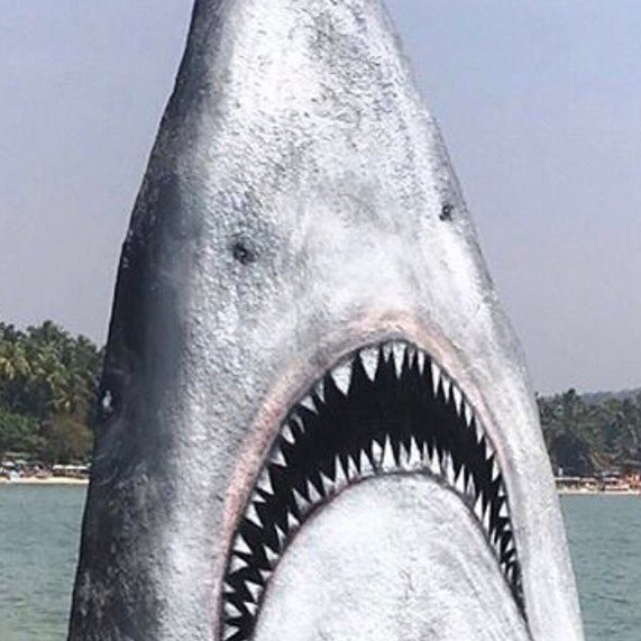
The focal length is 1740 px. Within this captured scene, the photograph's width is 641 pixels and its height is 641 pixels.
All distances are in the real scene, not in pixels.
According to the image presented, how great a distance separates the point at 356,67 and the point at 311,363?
90 centimetres

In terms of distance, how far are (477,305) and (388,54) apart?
790 mm

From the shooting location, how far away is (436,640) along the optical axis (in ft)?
16.5

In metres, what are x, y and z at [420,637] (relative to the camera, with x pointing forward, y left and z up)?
(5.02, -0.29, -0.92)

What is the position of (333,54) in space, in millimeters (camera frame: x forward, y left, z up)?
(5114, -38, 767)

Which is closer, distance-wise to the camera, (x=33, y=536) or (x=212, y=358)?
(x=212, y=358)

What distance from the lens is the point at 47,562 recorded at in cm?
3131

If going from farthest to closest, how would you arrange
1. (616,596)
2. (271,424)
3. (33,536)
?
(33,536) > (616,596) > (271,424)

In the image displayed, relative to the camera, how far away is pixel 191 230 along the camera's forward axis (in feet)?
16.3

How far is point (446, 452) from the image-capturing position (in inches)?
198

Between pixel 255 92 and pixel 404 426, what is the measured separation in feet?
3.41

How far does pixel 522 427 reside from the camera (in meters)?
5.15

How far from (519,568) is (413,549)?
0.35m

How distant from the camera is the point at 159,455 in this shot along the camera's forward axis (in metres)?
4.92

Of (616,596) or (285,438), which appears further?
(616,596)

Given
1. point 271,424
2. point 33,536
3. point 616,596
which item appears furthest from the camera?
point 33,536

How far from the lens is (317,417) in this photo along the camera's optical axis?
4.92 meters

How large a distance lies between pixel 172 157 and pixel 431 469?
3.83ft

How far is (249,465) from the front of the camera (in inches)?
191

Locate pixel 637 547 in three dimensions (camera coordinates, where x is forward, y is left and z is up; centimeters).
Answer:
(5277, -961, -688)

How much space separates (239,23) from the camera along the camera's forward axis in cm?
506

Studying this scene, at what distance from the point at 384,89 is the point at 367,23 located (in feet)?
0.69
